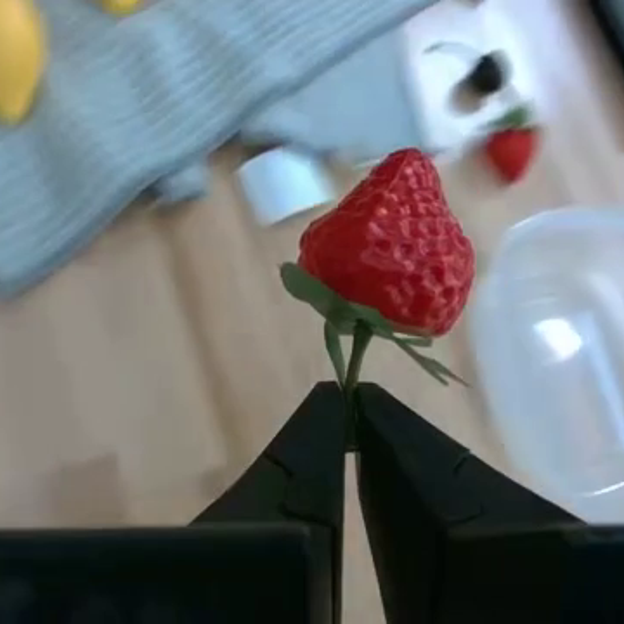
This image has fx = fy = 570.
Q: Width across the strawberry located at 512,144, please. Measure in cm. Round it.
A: Around 3 centimeters.
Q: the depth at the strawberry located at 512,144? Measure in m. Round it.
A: Around 0.35 meters.
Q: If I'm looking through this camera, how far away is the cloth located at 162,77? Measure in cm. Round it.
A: Around 28 centimeters.
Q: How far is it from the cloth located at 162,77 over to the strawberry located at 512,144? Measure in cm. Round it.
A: Around 21 centimeters.
